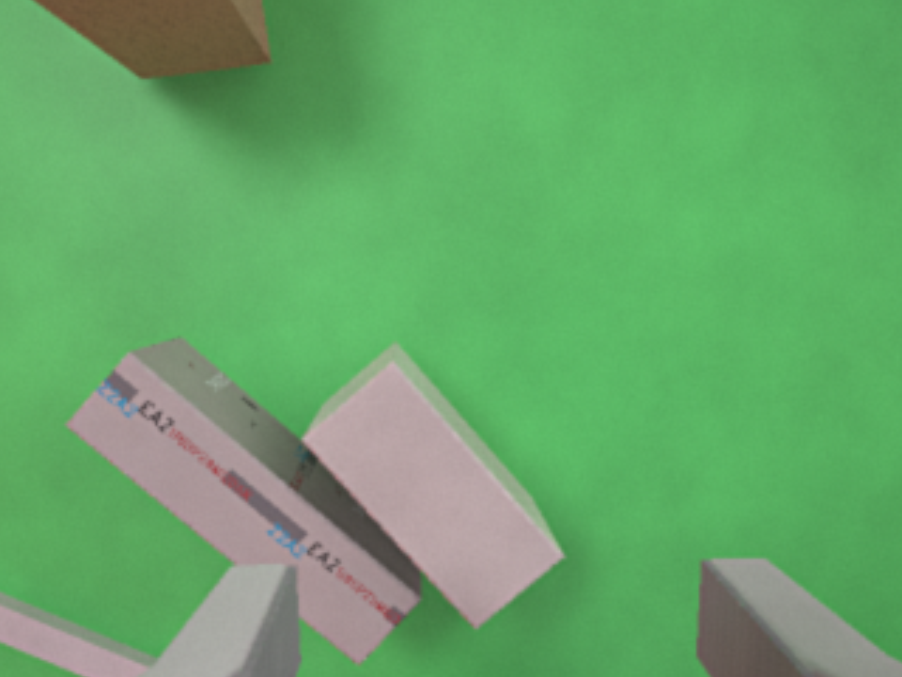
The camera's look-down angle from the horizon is 83 deg.
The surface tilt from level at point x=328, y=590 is 0 deg.
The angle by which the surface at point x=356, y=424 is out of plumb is 90 deg.
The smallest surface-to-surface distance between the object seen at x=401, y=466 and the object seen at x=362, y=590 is 0.7 cm.
